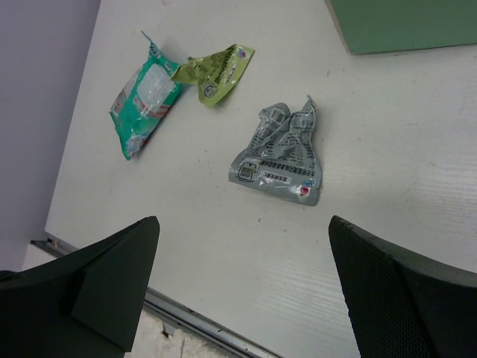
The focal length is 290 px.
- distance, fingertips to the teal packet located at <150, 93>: 0.345 m
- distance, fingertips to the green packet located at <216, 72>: 0.274 m
